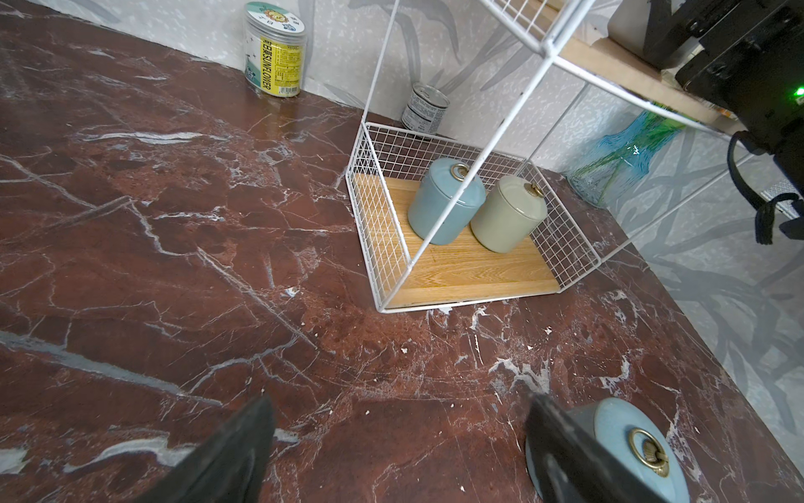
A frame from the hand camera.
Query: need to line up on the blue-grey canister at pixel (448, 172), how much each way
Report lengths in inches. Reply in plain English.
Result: Move the gripper 2.2 inches to the right and 0.7 inches up.
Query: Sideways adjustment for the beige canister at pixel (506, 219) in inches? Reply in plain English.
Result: Maybe 5.3 inches to the right.
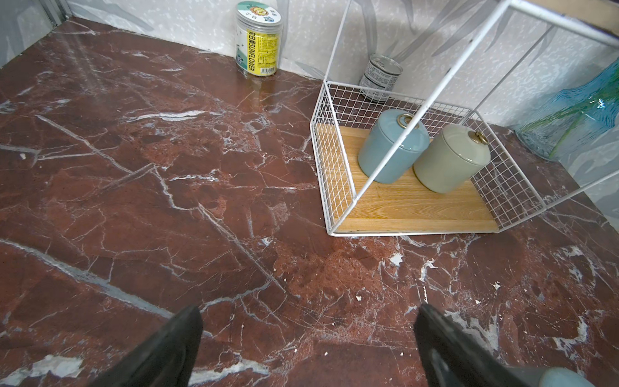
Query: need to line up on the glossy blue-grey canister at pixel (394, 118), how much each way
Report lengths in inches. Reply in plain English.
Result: Move the gripper 4.7 inches to the right and 1.5 inches up.
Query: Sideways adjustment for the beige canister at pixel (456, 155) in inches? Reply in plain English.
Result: Maybe 8.0 inches to the right.
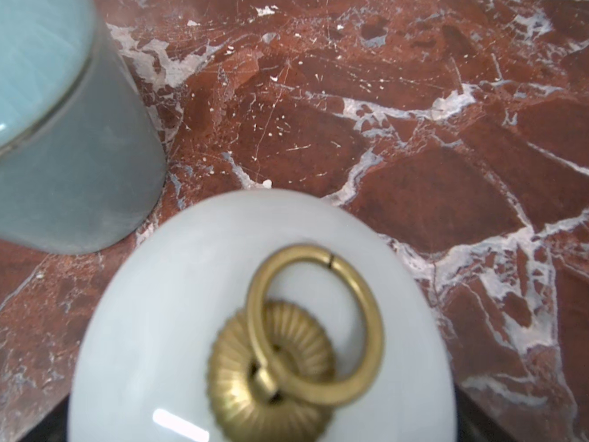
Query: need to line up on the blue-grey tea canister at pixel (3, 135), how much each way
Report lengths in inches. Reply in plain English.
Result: Move the gripper 2.4 inches to the left and 2.6 inches up.
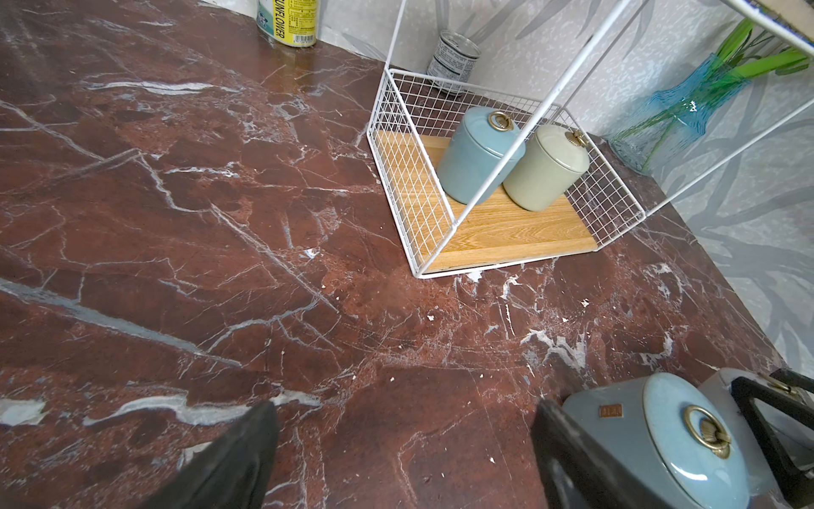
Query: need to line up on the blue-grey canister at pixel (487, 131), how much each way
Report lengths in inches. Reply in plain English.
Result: Move the gripper 3.3 inches to the right and 2.4 inches up.
